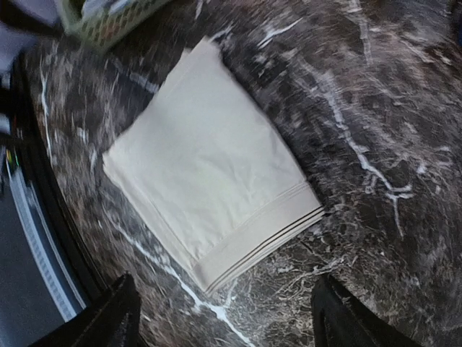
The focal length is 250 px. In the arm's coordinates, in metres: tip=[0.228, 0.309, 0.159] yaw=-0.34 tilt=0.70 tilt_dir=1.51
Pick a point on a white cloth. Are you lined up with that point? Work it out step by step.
White cloth: at (209, 175)
Going straight down, the gripper lands at: (258, 257)
Error right in the picture ≈ -0.050 m
Error up in the picture ≈ 0.084 m
Picture right, in the arm's axes = (cos(yaw), sin(yaw)) = (cos(-0.34), sin(-0.34)) = (0.943, -0.333)
Picture up, in the arm's axes = (-sin(yaw), cos(yaw)) = (0.333, 0.943)
Move = error right × picture right + error up × picture up = -0.050 × (0.943, -0.333) + 0.084 × (0.333, 0.943) = (-0.019, 0.096) m
Goal = tip + move = (0.228, 0.309) + (-0.019, 0.096) = (0.209, 0.405) m
Distance to move = √((-0.019)² + 0.096²) = 0.098 m
Lined up (within 0.02 m)? 0.098 ≥ 0.02, so no
